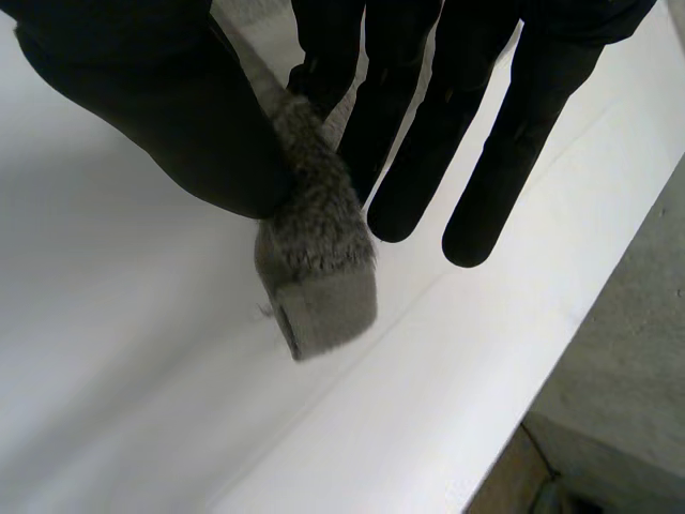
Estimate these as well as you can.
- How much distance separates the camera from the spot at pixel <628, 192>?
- About 0.430 metres
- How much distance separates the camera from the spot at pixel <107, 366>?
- About 0.178 metres
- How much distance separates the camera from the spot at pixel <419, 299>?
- About 0.266 metres
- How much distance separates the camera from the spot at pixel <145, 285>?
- About 0.187 metres
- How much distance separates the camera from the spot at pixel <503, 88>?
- About 0.329 metres
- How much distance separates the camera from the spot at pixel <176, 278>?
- About 0.194 metres
